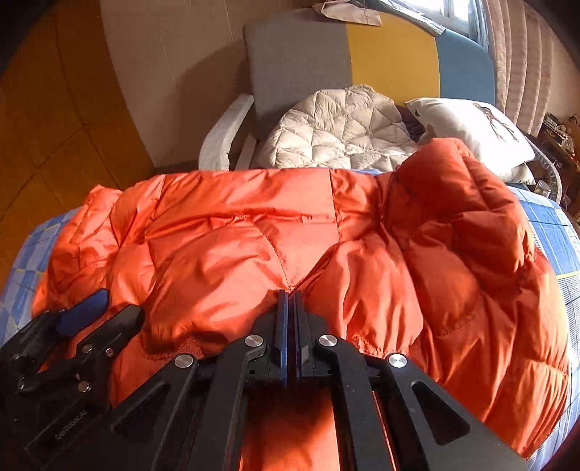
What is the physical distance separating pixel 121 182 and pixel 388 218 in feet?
4.842

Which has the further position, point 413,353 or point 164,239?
point 164,239

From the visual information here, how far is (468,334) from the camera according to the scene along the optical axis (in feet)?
0.275

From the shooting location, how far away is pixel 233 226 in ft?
0.466

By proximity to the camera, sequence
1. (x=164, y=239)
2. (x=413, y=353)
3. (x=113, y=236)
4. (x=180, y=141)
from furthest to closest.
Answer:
1. (x=180, y=141)
2. (x=113, y=236)
3. (x=164, y=239)
4. (x=413, y=353)

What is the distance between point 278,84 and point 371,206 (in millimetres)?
749

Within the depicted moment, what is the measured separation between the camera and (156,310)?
0.105 meters

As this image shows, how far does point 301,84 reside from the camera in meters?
0.663

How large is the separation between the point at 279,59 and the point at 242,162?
0.420m

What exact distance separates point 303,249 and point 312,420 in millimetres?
96

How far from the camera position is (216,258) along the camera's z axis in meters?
0.119

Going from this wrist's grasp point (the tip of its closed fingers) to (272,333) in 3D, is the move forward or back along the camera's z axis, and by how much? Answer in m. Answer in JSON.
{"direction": "back", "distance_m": 0.044}

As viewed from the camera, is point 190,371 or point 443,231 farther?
point 443,231

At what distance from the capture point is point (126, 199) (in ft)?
0.550

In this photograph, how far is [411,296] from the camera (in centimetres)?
10.8

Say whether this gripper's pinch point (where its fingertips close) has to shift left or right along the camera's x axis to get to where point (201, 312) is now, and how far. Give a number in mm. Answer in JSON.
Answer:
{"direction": "left", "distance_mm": 43}

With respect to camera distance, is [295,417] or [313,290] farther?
[313,290]

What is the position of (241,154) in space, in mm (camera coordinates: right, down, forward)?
(-179, -329, 780)

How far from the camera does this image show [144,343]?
9.6 centimetres

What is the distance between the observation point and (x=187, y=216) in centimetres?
14.7

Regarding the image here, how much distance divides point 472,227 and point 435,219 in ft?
0.103

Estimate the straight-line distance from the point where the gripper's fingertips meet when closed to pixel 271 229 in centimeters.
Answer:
4.9

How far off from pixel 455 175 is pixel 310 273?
12.8 centimetres

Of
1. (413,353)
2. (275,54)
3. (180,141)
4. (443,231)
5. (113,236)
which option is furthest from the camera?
(180,141)

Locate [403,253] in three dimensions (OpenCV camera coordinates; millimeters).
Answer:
(74, 7, 133)

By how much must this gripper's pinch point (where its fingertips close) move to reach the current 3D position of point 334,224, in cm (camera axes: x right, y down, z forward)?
(3.0, -4.9, 2.6)

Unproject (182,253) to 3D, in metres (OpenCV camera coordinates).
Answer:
(-0.066, 0.007, 0.126)
